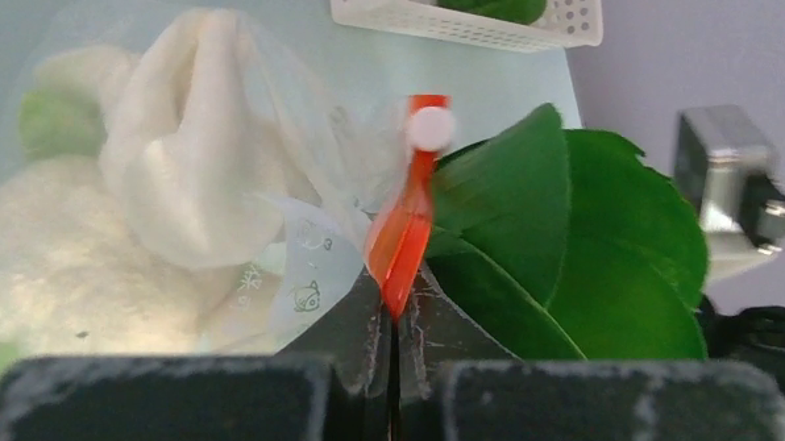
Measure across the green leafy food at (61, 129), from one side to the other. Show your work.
Real size ≈ 3.5 cm
Edges: (58, 89), (63, 153)
Apparent size = √((63 - 58)² + (153 - 89)²) = 64 px
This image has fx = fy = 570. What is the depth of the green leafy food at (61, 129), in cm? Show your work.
Depth = focal length · real size / apparent size = 570 · 3.5 / 64 = 31.2 cm
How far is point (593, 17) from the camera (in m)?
0.566
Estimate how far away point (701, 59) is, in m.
0.652
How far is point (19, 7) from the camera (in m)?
0.293
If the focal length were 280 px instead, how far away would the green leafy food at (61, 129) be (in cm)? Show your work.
Depth = focal length · real size / apparent size = 280 · 3.5 / 64 = 15.3 cm
